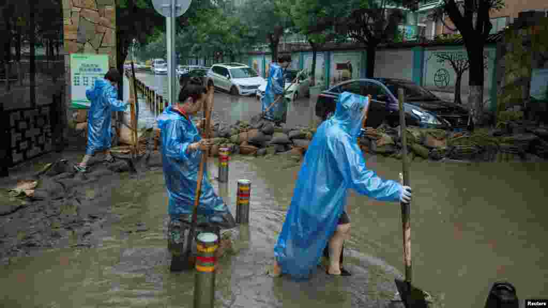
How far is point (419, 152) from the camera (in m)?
9.188
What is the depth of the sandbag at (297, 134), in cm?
1001.6
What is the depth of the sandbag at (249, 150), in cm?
986.7
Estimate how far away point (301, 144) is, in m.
9.656
